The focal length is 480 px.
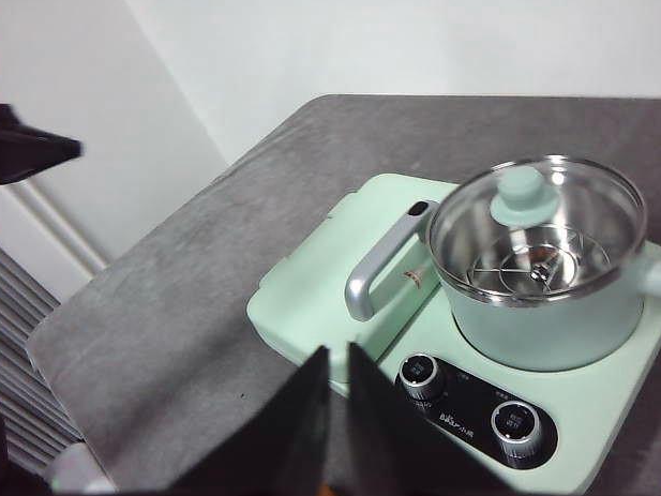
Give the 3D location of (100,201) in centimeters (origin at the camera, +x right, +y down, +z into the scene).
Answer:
(-69.0, -13.8, 146.3)

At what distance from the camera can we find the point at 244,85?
1313 mm

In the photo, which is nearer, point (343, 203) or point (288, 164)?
point (343, 203)

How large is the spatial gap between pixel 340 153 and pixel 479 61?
0.278m

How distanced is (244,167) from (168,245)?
229 millimetres

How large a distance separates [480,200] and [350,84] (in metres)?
0.698

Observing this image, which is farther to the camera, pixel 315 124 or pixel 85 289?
pixel 315 124

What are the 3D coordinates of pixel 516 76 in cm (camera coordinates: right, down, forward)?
(29.8, -27.4, 77.0)

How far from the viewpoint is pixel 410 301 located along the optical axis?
1.499 ft

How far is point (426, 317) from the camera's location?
0.459 m

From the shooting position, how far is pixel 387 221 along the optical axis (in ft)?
1.737

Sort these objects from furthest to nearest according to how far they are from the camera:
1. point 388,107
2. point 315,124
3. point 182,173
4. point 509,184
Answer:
point 182,173
point 315,124
point 388,107
point 509,184

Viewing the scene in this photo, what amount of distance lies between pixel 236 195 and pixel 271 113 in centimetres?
48.6

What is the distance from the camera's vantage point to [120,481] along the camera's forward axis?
52.8cm

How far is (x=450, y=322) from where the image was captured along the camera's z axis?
44.4cm

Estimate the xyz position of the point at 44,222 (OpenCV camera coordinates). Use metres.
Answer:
(-0.807, -0.073, 1.381)

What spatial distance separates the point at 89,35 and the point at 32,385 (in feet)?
3.375

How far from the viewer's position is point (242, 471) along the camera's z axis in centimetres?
7.1

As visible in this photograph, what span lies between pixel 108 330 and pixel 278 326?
1.284 ft

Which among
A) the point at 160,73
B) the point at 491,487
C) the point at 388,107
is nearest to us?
the point at 491,487

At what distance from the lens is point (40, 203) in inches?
53.51

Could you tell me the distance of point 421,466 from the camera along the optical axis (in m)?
0.071

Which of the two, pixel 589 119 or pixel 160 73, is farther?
pixel 160 73
